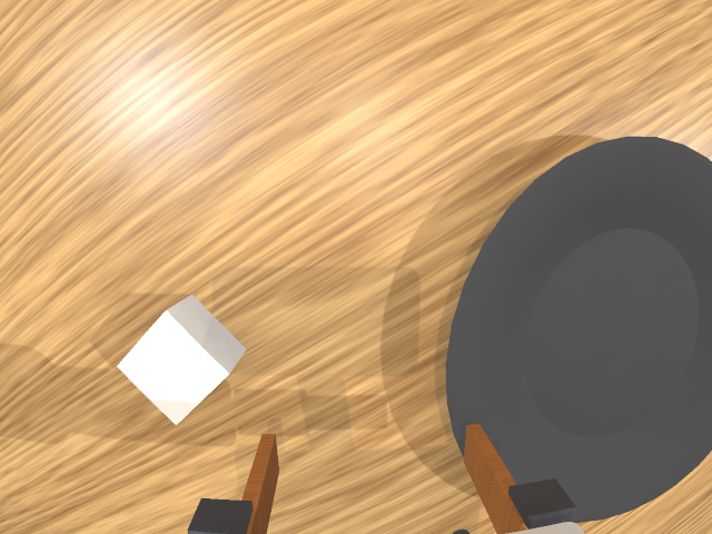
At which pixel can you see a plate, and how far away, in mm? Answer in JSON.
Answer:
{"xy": [612, 324], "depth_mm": 189}

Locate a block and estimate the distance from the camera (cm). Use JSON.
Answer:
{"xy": [181, 358], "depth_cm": 16.2}

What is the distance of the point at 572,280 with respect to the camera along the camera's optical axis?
18.5cm

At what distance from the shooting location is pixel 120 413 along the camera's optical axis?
19.7cm

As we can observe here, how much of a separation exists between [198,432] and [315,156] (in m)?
0.138

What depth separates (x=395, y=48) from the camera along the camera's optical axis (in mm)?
174

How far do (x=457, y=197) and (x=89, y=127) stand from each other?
6.60 inches

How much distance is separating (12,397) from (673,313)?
353mm

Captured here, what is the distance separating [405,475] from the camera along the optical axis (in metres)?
0.203

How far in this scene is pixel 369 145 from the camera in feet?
0.592

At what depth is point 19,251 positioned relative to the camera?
185 mm

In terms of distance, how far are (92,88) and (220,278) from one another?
4.28 inches

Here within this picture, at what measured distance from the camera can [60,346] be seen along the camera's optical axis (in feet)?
0.630

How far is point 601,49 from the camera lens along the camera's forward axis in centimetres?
17.4

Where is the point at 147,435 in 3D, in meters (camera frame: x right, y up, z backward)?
(-0.103, -0.084, -0.199)

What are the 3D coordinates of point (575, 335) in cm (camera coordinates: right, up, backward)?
(10.0, -3.1, -18.9)
